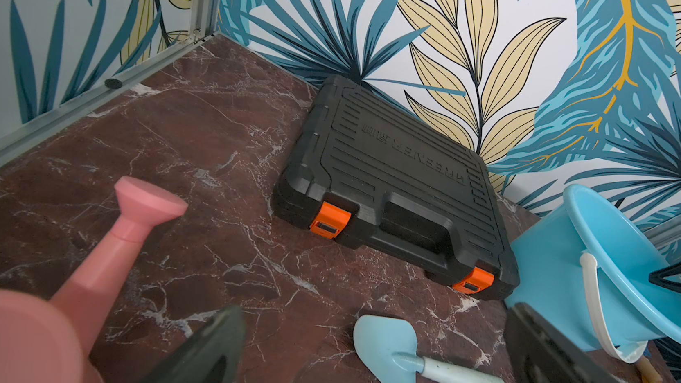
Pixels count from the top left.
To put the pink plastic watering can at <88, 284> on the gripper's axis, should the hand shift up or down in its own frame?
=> down
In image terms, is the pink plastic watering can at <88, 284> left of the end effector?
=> yes
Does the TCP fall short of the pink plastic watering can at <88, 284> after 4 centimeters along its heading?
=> yes
